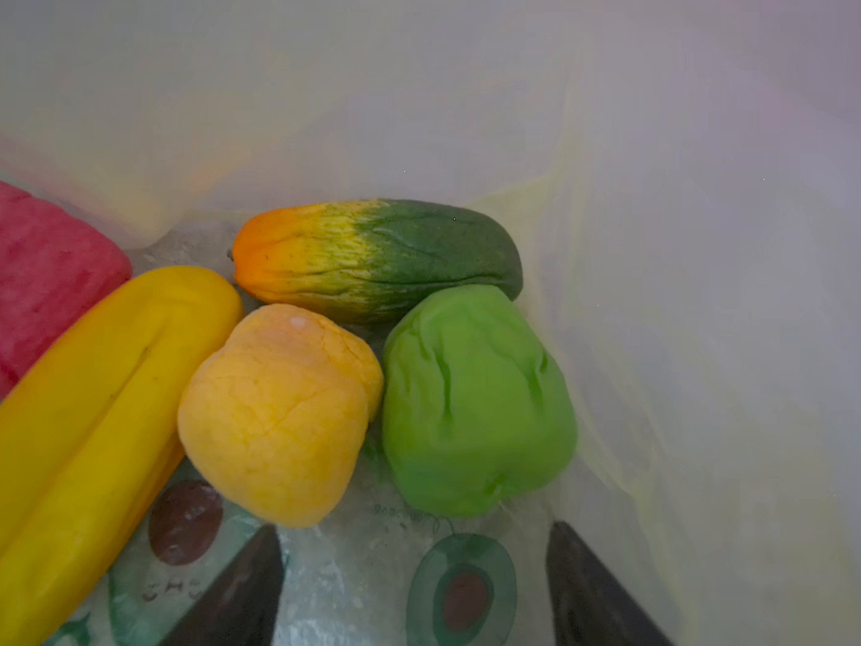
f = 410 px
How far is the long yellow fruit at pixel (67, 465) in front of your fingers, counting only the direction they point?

2.9cm

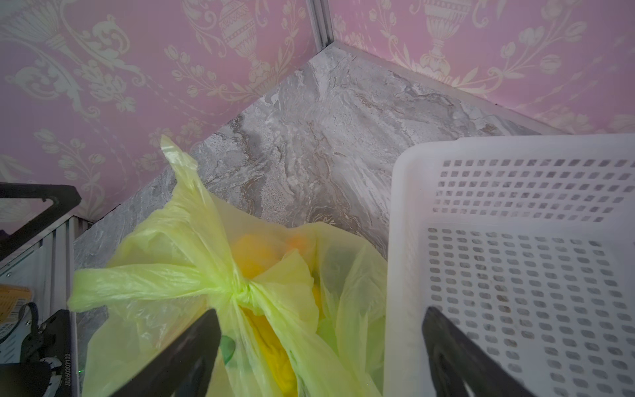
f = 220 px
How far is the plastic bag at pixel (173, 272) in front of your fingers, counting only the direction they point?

5.0cm

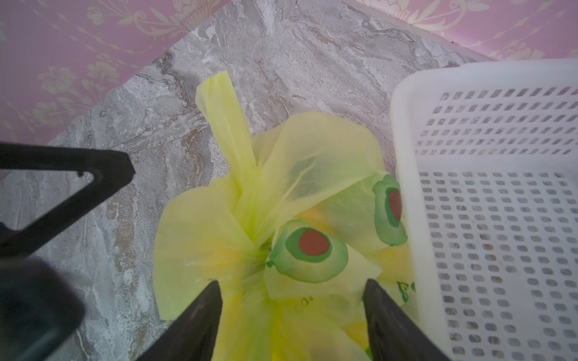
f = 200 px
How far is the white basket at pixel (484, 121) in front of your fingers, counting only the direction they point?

13.7cm

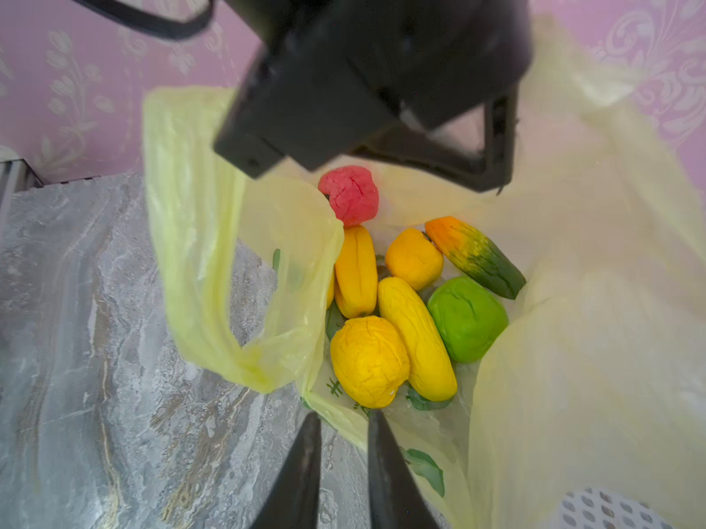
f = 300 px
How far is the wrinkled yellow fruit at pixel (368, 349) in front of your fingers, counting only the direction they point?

13.3cm

